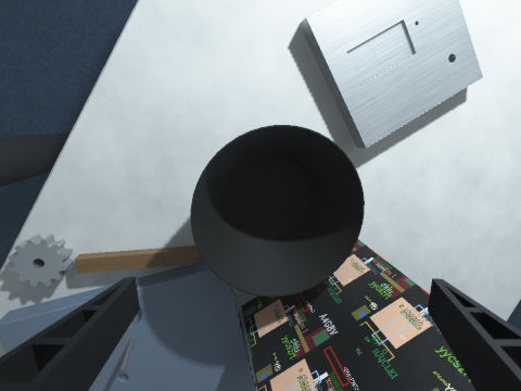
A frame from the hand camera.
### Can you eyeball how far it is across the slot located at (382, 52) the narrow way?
3.6 cm

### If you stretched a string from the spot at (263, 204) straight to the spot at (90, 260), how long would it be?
17.7 cm

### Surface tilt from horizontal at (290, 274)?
70°

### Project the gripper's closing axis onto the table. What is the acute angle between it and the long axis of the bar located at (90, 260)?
0°

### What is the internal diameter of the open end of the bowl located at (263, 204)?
15.1 cm

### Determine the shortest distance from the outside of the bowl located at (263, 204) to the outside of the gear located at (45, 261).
13.8 cm

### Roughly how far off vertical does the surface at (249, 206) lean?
90°

